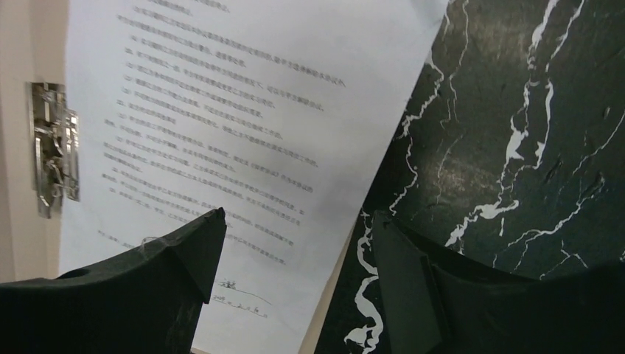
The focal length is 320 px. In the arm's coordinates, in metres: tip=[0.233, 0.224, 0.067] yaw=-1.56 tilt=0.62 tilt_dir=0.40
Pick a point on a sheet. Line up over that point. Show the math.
Sheet: at (237, 96)
Going straight down, the gripper lands at: (320, 184)
Gap right in the image ≈ -0.050 m
Gap up in the image ≈ 0.053 m
Image right, in the arm's axes = (cos(yaw), sin(yaw)) = (cos(-1.56), sin(-1.56)) = (0.011, -1.000)
Image up, in the arm's axes = (-sin(yaw), cos(yaw)) = (1.000, 0.011)
Move = gap right * image right + gap up * image up = -0.050 * (0.011, -1.000) + 0.053 * (1.000, 0.011) = (0.052, 0.051) m
New position = tip + move = (0.233, 0.224) + (0.052, 0.051) = (0.285, 0.275) m
Length of the move = sqrt(0.052^2 + 0.051^2) = 0.073 m
Lined up already (within 0.02 m)? 0.073 >= 0.02, so no
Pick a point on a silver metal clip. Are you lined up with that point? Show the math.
Silver metal clip: at (53, 118)
Going straight down, the gripper lands at: (320, 184)
Gap right in the image ≈ -0.194 m
Gap up in the image ≈ 0.036 m
Image right, in the arm's axes = (cos(yaw), sin(yaw)) = (cos(-1.56), sin(-1.56)) = (0.011, -1.000)
Image up, in the arm's axes = (-sin(yaw), cos(yaw)) = (1.000, 0.011)
Move = gap right * image right + gap up * image up = -0.194 * (0.011, -1.000) + 0.036 * (1.000, 0.011) = (0.034, 0.194) m
New position = tip + move = (0.233, 0.224) + (0.034, 0.194) = (0.267, 0.418) m
Length of the move = sqrt(0.034^2 + 0.194^2) = 0.197 m
Lined up (within 0.02 m)? 0.197 >= 0.02, so no
